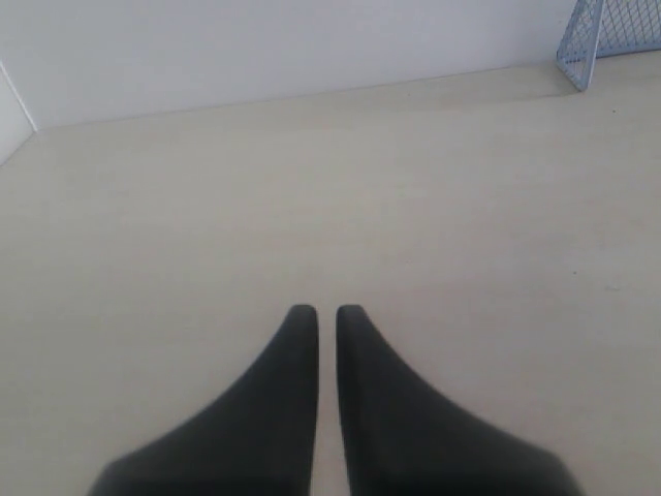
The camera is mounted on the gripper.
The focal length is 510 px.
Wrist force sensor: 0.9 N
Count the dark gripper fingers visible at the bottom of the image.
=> Two fingers
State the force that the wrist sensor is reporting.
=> The wrist sensor reports a force of 0.9 N.
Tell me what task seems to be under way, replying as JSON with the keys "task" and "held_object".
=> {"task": "unclear; the gripper is over a mostly empty surface", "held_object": null}
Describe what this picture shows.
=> Two dark gripper fingers point over a mostly empty, pale flat surface with a whitish wall behind it and part of a bluish mesh-sided object at the top right.
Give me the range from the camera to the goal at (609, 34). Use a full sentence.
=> The goal at (609, 34) is at a depth of 58.8cm.
